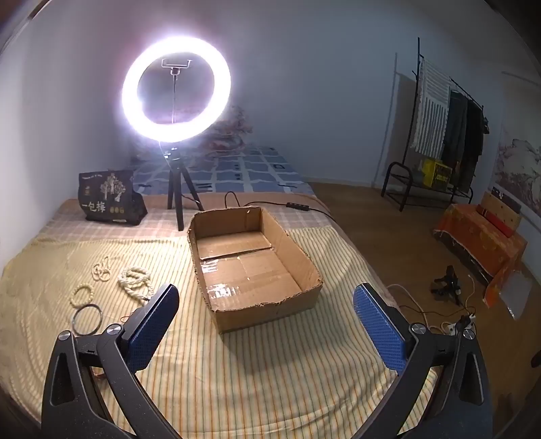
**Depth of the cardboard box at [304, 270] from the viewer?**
33.9 centimetres.

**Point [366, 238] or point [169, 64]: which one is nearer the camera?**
Point [169, 64].

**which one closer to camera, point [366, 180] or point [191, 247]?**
Point [191, 247].

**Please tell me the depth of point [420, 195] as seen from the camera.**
191.6 centimetres.

